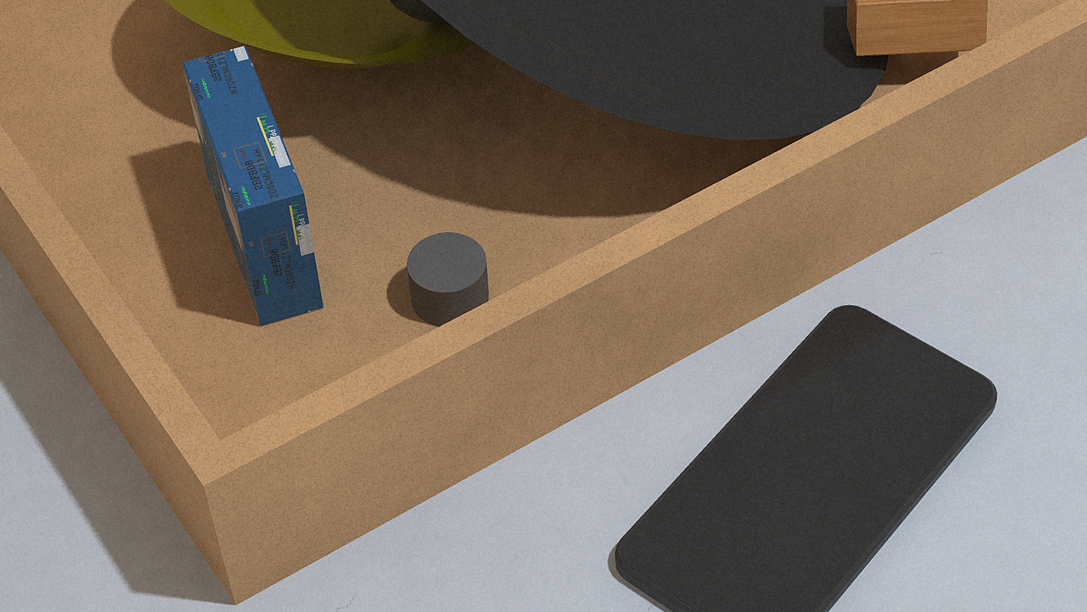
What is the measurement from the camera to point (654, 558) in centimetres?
73.8

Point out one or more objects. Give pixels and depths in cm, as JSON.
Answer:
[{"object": "box", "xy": [254, 185], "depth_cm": 77.3}]

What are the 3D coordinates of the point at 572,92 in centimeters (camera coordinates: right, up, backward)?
(1.1, 8.1, -78.7)

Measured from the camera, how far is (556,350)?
2.462 ft

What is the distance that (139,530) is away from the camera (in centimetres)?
76.2

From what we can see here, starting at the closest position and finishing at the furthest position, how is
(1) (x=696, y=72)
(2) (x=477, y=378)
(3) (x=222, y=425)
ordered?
(2) (x=477, y=378), (3) (x=222, y=425), (1) (x=696, y=72)

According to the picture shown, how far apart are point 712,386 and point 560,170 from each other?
12.7cm

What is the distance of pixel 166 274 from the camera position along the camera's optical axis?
0.837 meters

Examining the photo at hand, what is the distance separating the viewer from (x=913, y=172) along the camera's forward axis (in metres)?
0.813

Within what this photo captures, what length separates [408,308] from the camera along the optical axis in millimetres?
822

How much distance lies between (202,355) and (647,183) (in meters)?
0.197

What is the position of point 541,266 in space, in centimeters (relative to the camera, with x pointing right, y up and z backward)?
(-0.1, 1.6, -83.4)

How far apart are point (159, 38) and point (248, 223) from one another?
0.188 meters

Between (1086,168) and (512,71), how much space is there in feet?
0.815

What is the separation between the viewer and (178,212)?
85.9cm

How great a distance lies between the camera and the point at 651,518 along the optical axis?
0.749 metres

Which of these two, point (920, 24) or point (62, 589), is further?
point (920, 24)

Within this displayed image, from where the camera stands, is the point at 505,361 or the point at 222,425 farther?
the point at 222,425
